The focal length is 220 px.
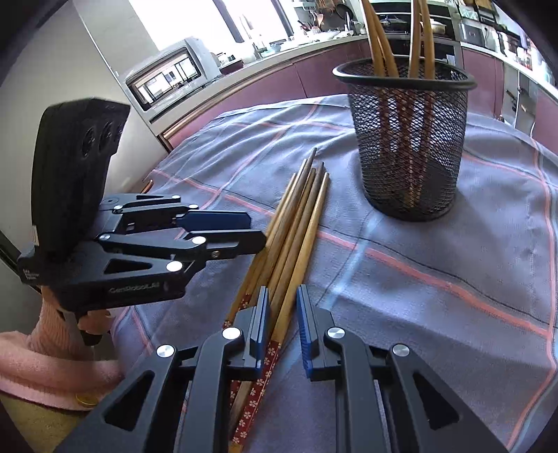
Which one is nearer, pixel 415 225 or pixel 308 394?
pixel 308 394

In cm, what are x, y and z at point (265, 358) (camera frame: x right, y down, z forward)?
(-0.8, 6.6, 10.8)

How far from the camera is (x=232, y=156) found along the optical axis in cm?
27.2

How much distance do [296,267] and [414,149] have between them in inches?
3.96

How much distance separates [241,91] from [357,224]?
0.761 m

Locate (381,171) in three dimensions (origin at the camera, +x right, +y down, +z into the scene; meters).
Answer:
(0.064, -0.044, 0.121)

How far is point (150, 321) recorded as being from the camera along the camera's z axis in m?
0.158

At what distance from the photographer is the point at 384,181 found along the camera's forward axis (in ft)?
0.402

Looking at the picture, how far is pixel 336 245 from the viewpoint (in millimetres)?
139

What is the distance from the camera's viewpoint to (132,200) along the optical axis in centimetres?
14.0

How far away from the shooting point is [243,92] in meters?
0.648

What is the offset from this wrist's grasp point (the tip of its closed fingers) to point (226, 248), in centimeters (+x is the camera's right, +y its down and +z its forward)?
(-3.4, -3.2, 0.0)

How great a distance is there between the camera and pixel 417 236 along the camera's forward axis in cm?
11.9

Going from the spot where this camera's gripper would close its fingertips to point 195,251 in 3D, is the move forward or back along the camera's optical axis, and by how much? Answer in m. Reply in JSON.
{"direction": "back", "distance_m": 0.022}

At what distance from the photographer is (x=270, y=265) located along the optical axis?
145 mm

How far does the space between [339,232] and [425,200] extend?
2.54 inches

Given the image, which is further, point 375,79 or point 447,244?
point 447,244

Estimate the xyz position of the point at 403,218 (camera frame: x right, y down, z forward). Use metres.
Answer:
(0.085, -0.016, 0.130)

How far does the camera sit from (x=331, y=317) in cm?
9.3

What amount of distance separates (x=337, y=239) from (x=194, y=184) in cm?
21.4

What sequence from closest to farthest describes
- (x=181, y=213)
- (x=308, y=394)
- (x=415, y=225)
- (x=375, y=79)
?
(x=375, y=79) < (x=308, y=394) < (x=415, y=225) < (x=181, y=213)

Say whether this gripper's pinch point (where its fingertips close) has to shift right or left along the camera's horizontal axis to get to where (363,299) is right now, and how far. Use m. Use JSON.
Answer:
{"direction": "right", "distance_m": 0.046}

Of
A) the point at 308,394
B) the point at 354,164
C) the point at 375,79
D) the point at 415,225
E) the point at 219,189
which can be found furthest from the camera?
the point at 219,189

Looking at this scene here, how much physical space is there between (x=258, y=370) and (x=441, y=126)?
0.136 m

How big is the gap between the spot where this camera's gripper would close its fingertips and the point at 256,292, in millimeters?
19

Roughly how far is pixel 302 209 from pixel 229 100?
26.96 inches

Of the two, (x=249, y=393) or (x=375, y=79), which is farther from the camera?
(x=249, y=393)
